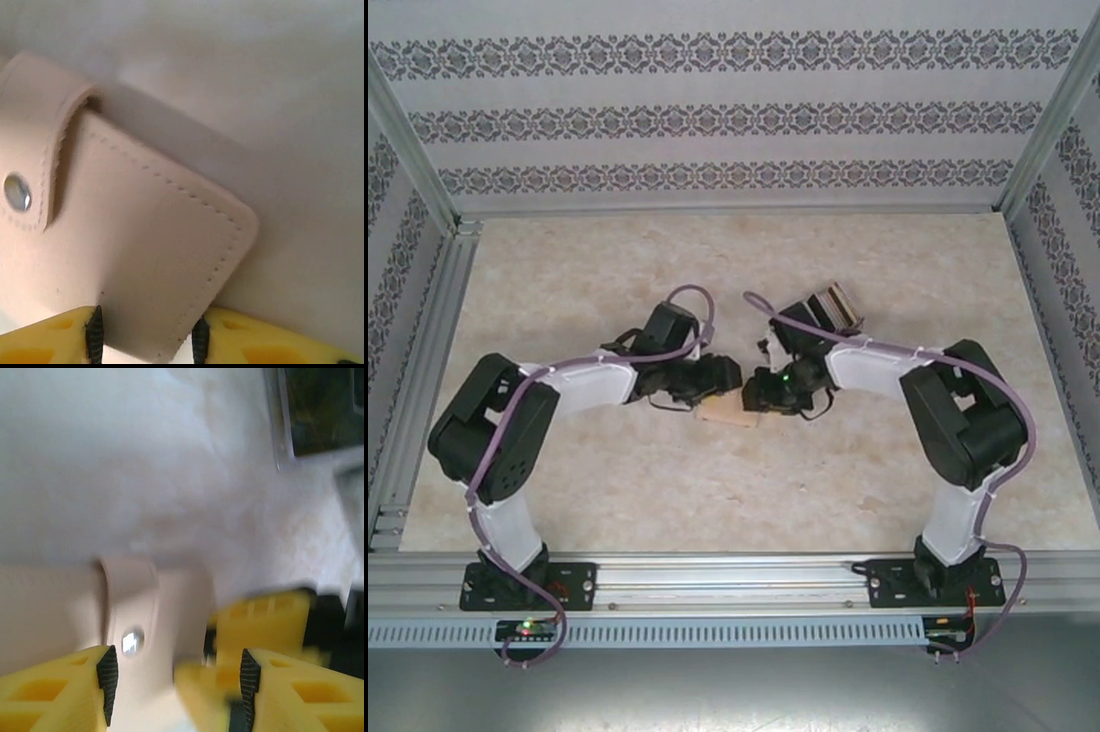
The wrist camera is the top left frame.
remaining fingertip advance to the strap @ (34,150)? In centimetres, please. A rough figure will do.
1
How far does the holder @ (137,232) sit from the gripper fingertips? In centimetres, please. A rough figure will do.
3
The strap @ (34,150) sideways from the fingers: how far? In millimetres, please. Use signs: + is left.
27
